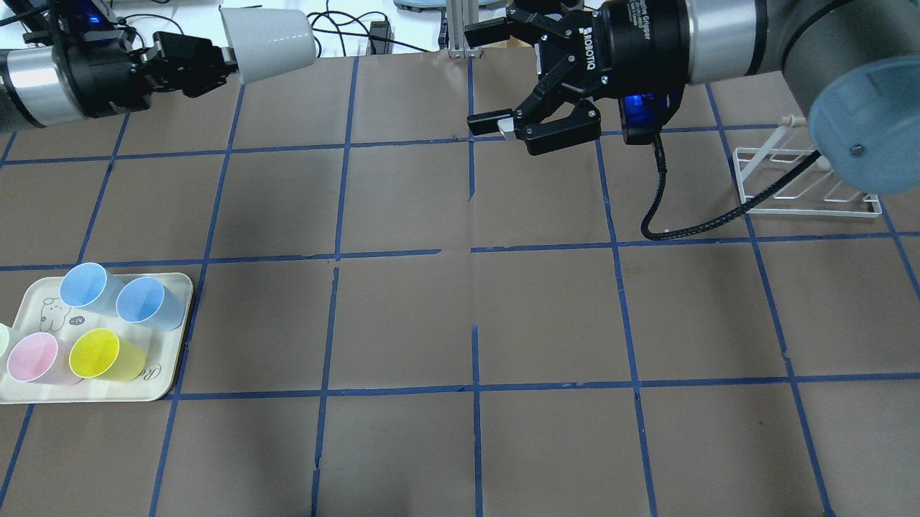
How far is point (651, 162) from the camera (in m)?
0.94
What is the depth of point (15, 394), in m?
0.82
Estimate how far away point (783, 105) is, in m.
0.98
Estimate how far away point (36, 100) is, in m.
0.49
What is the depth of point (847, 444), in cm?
72.7
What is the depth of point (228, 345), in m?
0.84
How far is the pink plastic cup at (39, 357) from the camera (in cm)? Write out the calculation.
Actual size ≈ 10.0 cm
Edges: (8, 354), (70, 360)
Size in the image = √((70 - 8)² + (360 - 354)²) = 62 px
Focal length ≈ 500 px
Depth = focal length · actual size / size in the image = 500 · 10.0 / 62 = 80.6 cm
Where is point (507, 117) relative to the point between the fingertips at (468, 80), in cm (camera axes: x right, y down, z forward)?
3.0, 4.1, -3.2
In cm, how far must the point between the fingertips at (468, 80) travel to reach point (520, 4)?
7.9
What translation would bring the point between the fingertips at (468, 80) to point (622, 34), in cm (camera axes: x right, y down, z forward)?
11.2, -1.0, -6.5
